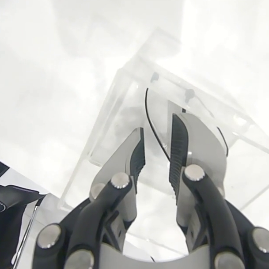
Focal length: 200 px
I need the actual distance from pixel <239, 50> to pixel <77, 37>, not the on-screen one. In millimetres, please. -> 93 millimetres
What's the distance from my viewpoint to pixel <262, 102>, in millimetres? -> 117 millimetres
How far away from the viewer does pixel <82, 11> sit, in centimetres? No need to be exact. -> 11 centimetres
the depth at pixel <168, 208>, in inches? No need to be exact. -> 7 inches
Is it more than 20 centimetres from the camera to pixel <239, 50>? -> No
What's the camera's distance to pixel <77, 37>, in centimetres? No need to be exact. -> 11 centimetres
